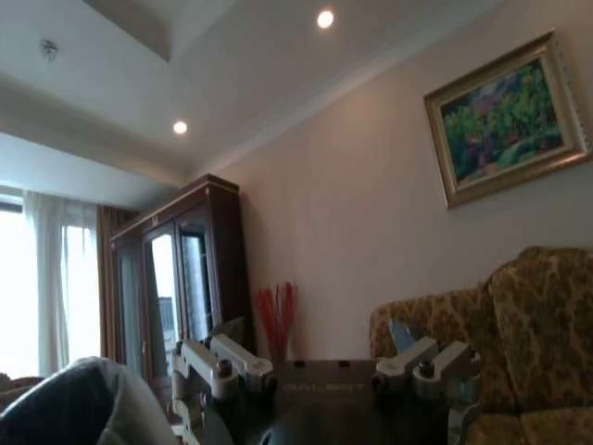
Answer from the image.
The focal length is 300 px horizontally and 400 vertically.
Query: For this image, is pixel (185, 80) less than 1 m away from the camera? True or false?
Result: false
Query: From the camera's point of view, how much farther is pixel (72, 294) than pixel (461, 62)? A rough figure will do.
Result: 1.1 m
Query: Depth of pixel (15, 222) from the viewer? A rough figure will do.
Result: 3.0 m
Query: Pixel (443, 203) is further than pixel (528, 295) by how much? A rough figure will do.
Result: 0.5 m
Query: Estimate the real-world distance between pixel (72, 294) and pixel (114, 319). A rough figure will do.
Result: 0.5 m
Query: how far away is pixel (114, 319) from the camera in this shot
A rough figure will do.
Result: 3.4 m
